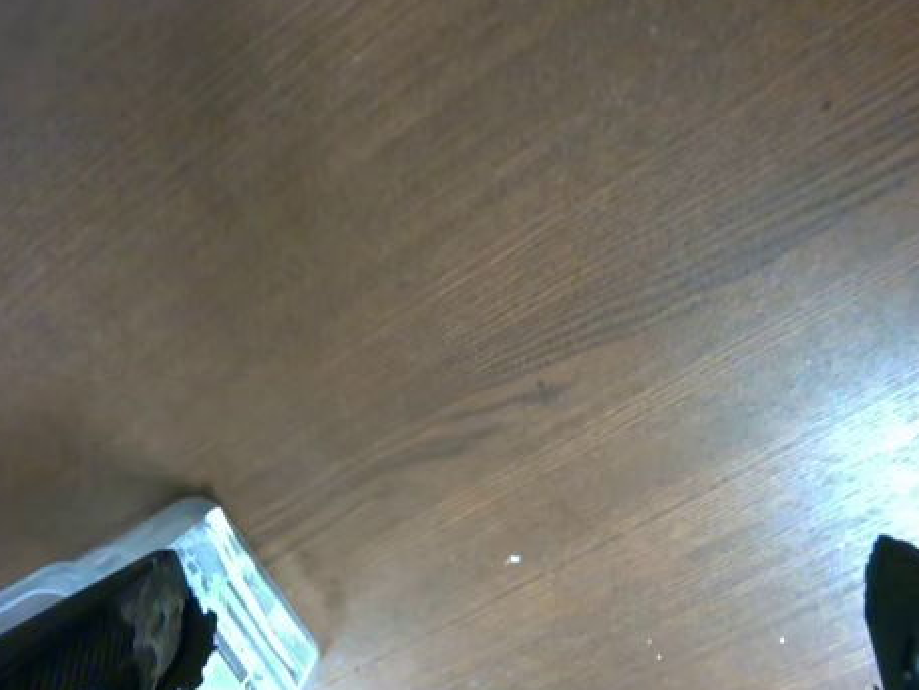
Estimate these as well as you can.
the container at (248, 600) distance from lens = 30 cm
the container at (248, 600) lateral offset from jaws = Left 12 cm
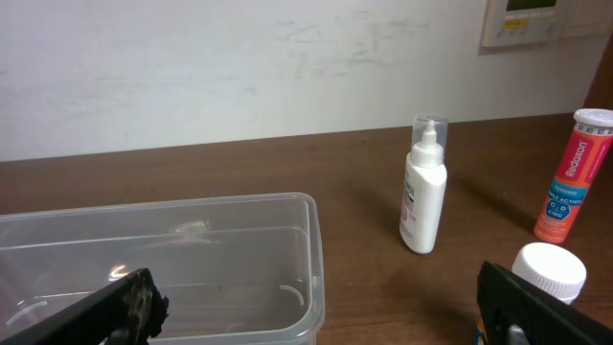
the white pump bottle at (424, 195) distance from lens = 29 cm
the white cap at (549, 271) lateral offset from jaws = Right 13 cm
